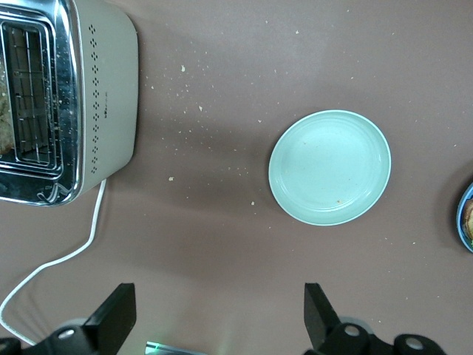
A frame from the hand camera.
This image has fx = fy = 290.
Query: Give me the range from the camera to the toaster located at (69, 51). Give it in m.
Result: 0.28 meters
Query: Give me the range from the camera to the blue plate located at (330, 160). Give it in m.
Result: 0.48 meters
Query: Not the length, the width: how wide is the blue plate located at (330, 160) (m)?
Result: 0.20 meters
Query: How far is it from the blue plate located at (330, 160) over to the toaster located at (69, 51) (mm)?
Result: 390 millimeters
